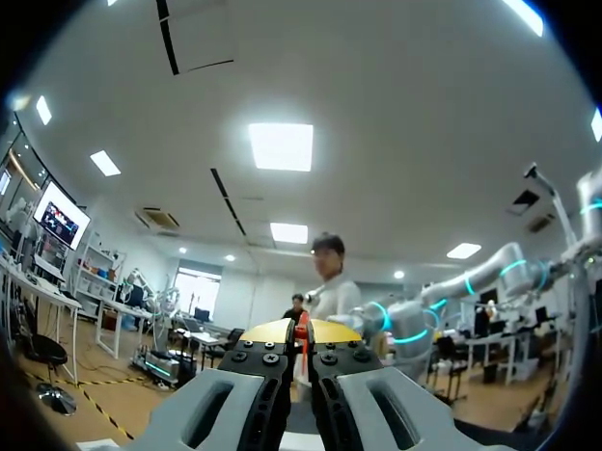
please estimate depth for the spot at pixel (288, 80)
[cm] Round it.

Its depth is about 130 cm.

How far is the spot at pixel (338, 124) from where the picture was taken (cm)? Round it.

About 164 cm from the camera.

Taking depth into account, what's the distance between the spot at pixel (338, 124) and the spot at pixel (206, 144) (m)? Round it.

About 1.35 m, straight-line.

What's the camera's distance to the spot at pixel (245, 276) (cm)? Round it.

Estimated at 514 cm.

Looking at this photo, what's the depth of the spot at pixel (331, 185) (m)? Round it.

The spot at pixel (331, 185) sits about 2.36 m away.

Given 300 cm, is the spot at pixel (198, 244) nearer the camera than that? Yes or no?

No.

